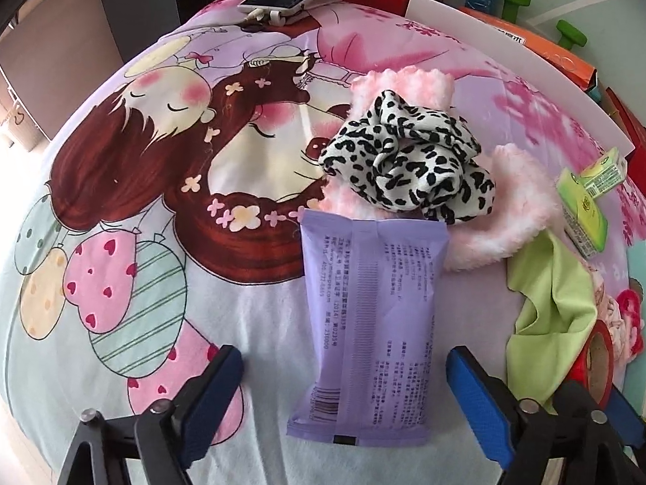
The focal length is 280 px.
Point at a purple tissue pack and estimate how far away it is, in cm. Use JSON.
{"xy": [372, 275], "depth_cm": 10.3}
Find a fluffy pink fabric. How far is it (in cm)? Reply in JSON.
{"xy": [526, 207], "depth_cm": 11.2}
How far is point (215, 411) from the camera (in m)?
0.083
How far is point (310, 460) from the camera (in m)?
0.106
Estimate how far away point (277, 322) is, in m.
0.123
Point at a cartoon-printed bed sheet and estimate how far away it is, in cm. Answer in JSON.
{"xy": [157, 248], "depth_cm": 12.5}
